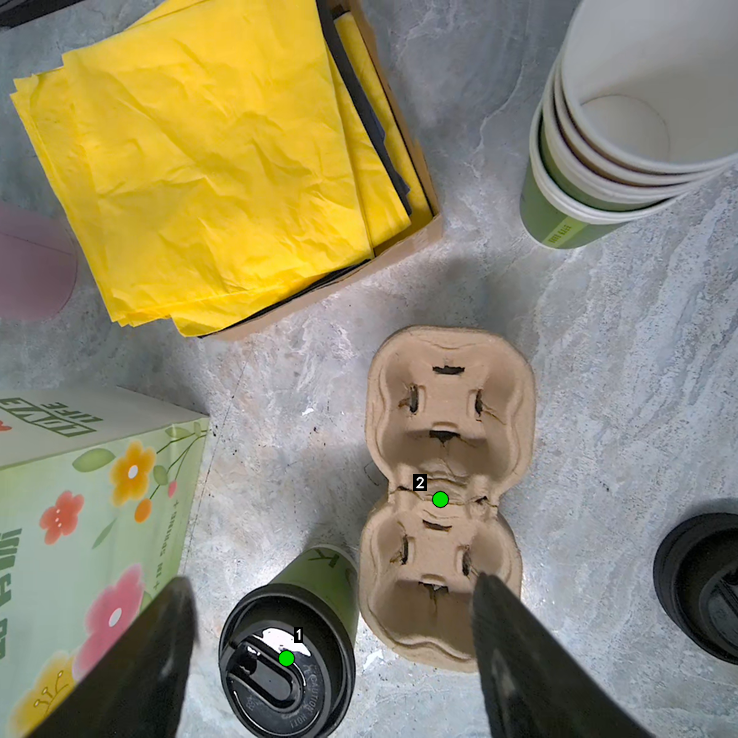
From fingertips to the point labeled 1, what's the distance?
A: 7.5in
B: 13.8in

A

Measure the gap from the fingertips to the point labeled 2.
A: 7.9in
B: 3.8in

A

